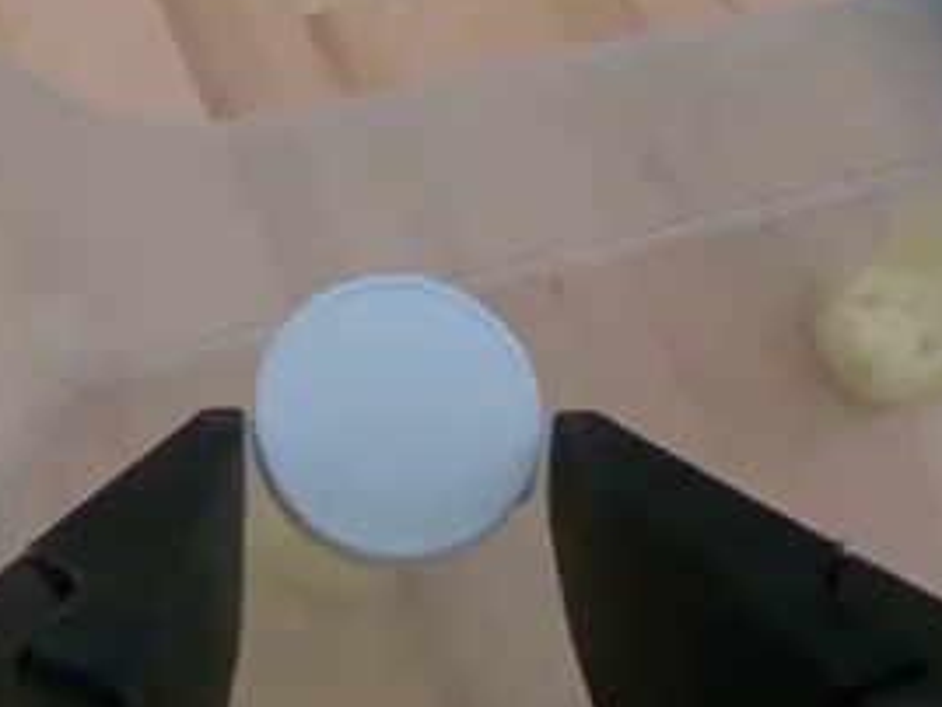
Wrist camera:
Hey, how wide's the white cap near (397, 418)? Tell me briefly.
The physical width of the white cap near (397, 418) comes out to 2.7 centimeters.
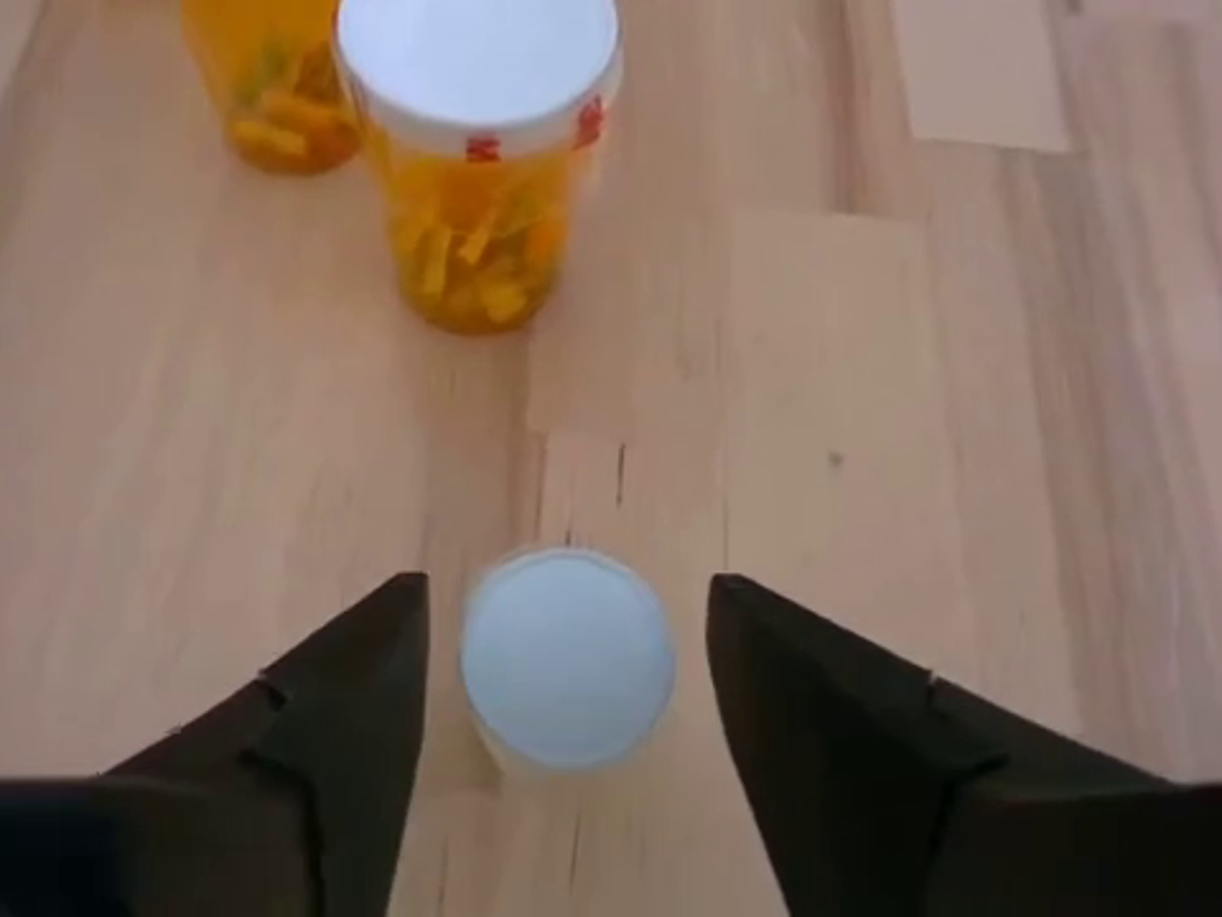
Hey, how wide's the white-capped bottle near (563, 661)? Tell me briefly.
The physical width of the white-capped bottle near (563, 661) comes out to 2.6 centimeters.
